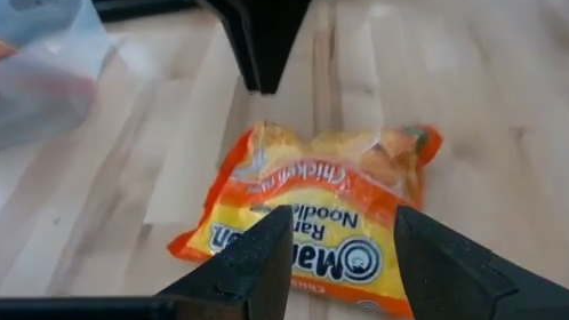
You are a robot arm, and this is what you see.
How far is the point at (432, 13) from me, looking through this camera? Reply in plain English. Along the camera's viewing axis, the point at (432, 13) is 36.6 centimetres out.
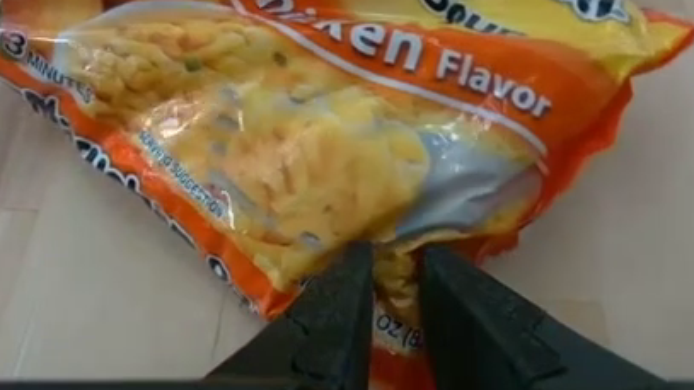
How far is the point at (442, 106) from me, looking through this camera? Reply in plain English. Along the camera's viewing axis, the point at (442, 106) is 11.4 centimetres out.
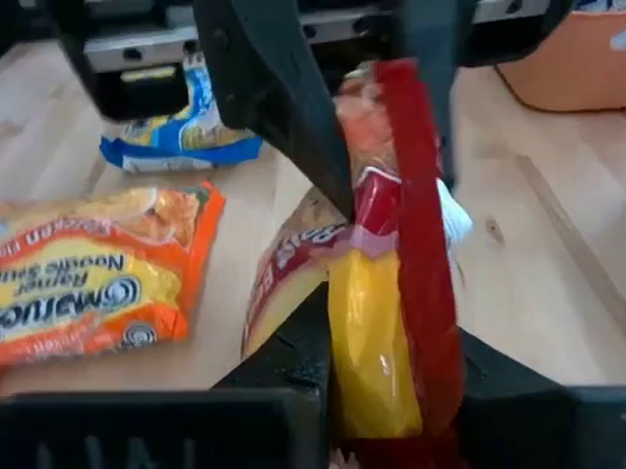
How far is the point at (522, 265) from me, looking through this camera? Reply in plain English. Along the camera's viewing axis, the point at (522, 265) is 22.6 centimetres out.
